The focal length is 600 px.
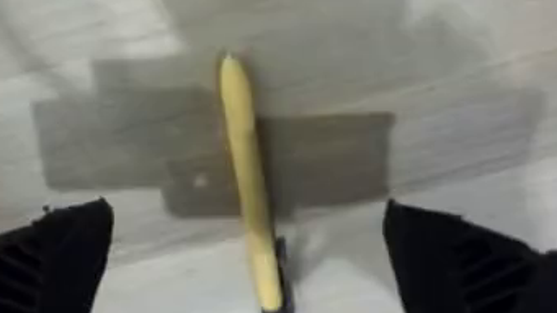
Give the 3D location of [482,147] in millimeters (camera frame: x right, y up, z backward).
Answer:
(79, 3, -236)

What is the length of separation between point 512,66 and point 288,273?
0.397 feet

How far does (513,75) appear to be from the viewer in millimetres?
223

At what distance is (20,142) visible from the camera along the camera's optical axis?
0.728 feet

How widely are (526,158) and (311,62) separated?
0.10m

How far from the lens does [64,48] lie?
0.678ft

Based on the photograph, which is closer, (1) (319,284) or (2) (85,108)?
(2) (85,108)

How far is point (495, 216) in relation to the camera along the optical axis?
0.825 ft

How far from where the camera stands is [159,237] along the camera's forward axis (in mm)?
246

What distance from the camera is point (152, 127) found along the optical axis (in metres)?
0.22

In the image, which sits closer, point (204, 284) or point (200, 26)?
point (200, 26)

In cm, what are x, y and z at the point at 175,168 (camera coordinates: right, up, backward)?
(-4.0, -0.5, -23.2)

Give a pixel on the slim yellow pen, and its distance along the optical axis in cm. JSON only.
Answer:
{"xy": [250, 183], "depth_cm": 22.7}

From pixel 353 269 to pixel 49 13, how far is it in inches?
6.26

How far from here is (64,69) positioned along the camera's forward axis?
0.689ft

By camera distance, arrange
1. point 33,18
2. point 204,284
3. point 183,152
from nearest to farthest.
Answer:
point 33,18
point 183,152
point 204,284

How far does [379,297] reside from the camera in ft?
0.88

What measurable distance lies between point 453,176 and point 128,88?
0.13 m
